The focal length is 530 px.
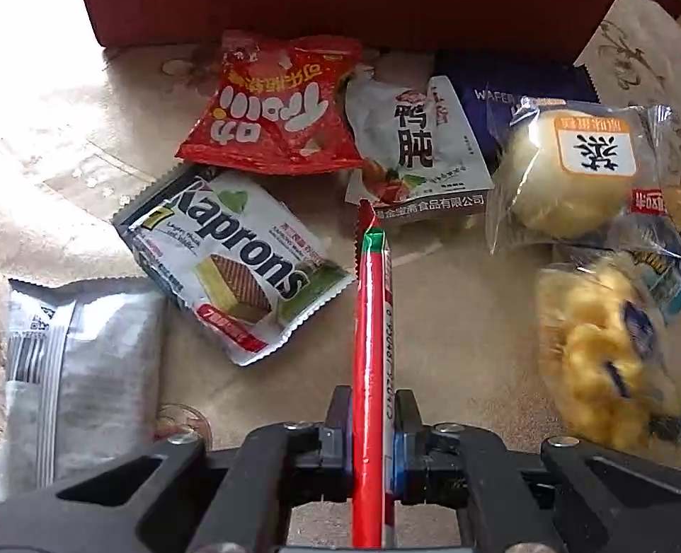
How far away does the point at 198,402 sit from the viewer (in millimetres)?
189

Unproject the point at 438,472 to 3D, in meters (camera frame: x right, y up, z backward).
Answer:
(0.019, -0.039, -0.098)

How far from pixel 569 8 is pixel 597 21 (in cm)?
2.2

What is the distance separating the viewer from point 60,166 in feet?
0.728

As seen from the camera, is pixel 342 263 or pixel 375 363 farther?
pixel 342 263

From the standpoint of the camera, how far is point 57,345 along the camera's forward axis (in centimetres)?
17.0

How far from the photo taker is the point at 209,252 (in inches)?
7.57

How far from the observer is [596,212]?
19.7 cm

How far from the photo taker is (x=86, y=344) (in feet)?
0.570

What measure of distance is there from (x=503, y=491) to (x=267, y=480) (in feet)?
0.125

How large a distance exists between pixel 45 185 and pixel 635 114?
274 mm

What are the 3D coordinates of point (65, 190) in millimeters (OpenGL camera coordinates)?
(-127, 39, -217)

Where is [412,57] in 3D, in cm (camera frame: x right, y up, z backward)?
(3.8, 12.1, -27.3)

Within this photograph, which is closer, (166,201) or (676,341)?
(166,201)

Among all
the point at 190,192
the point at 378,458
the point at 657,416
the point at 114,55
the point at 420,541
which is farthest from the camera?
the point at 114,55

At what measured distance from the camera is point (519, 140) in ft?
0.683

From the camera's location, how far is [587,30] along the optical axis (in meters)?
0.252

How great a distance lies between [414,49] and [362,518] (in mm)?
247

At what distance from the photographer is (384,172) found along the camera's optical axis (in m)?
0.229

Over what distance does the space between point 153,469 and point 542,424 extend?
0.545 ft

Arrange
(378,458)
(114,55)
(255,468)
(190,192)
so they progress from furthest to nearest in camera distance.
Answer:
(114,55)
(190,192)
(378,458)
(255,468)

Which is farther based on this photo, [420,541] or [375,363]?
[420,541]

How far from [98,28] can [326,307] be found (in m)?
0.193
